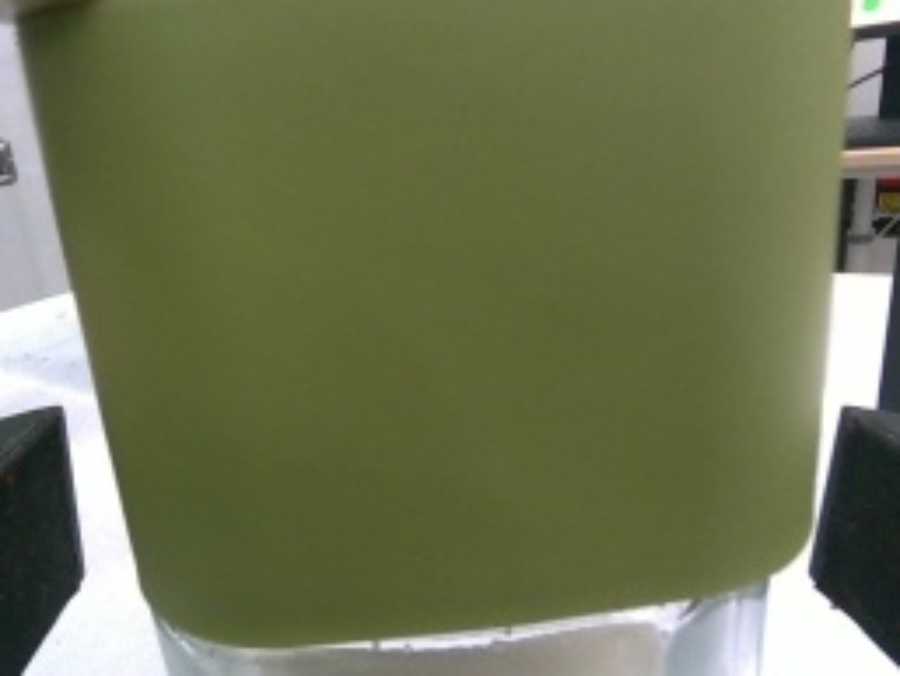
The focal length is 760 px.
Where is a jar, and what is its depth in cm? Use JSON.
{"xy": [439, 285], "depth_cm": 4.9}
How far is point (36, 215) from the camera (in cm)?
183.9
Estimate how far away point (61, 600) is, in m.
0.09
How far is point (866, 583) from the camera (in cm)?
8.2
